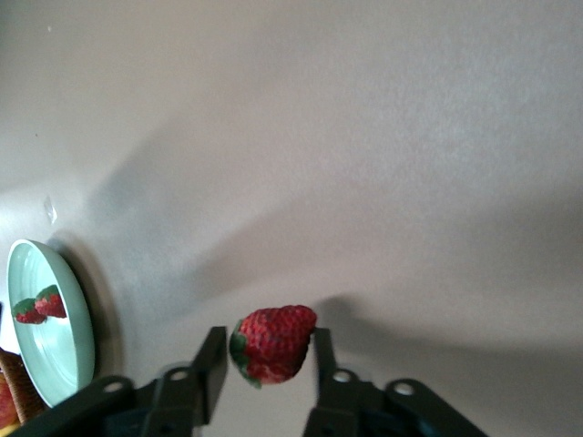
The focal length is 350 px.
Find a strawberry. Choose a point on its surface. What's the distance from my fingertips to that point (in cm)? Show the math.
Where the fingertips would meet: pixel (270, 348), depth ≈ 16.4 cm
Strawberry: pixel (270, 340), depth ≈ 14.1 cm
Ahead = object depth − fingertip depth = 14.1 − 16.4 = -2.3 cm
Right of the fingertips ≈ 0.1 cm
Down from the fingertips ≈ -1.1 cm
Distance = √(ahead² + right² + down²) = √((-2.3)² + 0.1² + (-1.1)²) = 2.6 cm
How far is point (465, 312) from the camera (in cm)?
14.2
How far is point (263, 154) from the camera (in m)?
0.193
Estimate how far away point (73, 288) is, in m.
0.322
